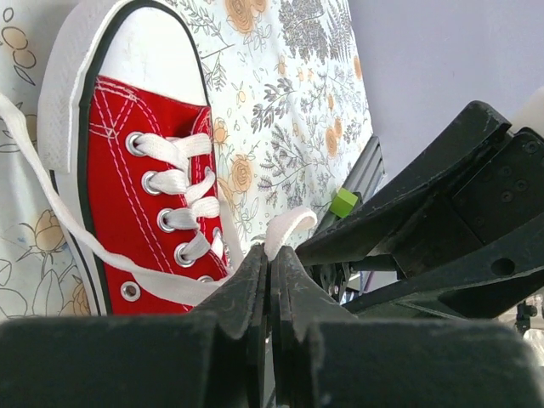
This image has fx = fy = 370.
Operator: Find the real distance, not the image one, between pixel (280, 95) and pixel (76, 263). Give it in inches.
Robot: 10.0 inches
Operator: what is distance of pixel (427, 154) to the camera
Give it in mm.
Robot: 186 millimetres
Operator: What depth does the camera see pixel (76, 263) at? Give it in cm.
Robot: 16.8 centimetres
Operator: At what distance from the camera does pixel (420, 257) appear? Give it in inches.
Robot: 8.2 inches
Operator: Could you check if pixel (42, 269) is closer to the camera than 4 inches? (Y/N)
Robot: N
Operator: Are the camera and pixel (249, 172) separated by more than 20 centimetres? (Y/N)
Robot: Y
